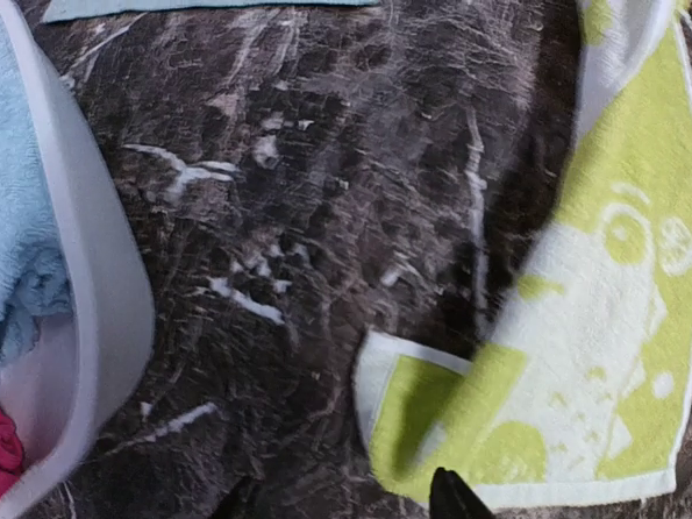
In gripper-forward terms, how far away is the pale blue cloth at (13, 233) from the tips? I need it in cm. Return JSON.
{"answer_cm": 3.5}

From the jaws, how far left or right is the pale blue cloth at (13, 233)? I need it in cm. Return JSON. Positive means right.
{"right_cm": -11.0}

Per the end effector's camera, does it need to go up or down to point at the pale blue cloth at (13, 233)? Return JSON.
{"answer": "up"}

